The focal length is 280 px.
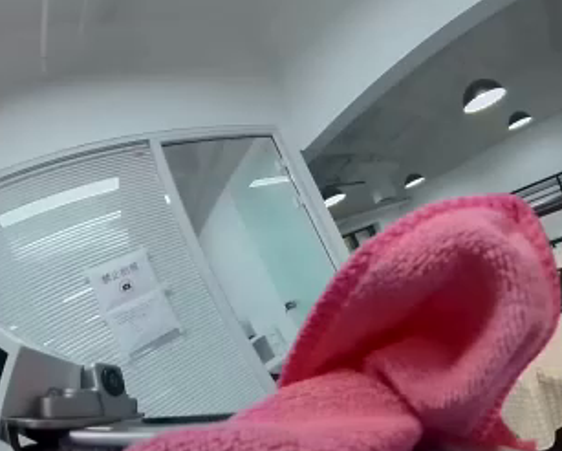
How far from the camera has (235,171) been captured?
2.48 meters

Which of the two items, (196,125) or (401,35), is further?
(196,125)

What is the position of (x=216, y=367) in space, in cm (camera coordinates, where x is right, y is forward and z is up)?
(-44.5, 165.5, -85.2)

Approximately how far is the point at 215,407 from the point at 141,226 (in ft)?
3.92

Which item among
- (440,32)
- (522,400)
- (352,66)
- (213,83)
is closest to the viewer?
(522,400)

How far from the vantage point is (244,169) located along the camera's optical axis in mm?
2581

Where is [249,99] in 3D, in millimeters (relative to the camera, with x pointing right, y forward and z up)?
(-327, 2672, 1157)

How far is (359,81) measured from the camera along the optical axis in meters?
2.10

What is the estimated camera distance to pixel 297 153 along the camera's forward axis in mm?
2710

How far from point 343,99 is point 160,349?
2216 millimetres

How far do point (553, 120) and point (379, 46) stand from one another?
22.362 feet

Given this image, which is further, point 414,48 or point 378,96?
point 378,96

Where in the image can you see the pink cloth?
[429,308]

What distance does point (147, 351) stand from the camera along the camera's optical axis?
5.018ft

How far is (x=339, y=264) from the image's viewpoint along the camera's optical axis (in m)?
2.40

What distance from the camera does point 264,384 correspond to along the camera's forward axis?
1717mm

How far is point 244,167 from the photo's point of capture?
2.58m

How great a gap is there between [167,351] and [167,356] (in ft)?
0.10
